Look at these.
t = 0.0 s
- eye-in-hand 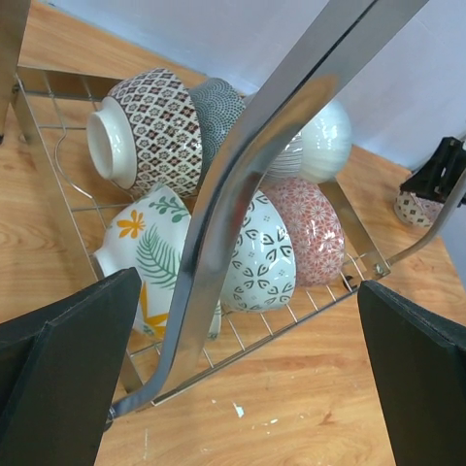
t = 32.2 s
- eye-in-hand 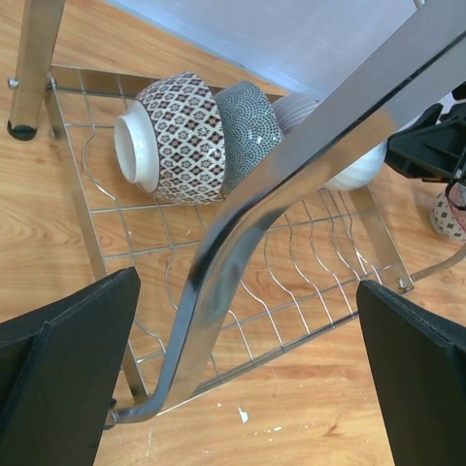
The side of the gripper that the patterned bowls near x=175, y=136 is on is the left.
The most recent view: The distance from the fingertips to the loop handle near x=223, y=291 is 0.5 inches.
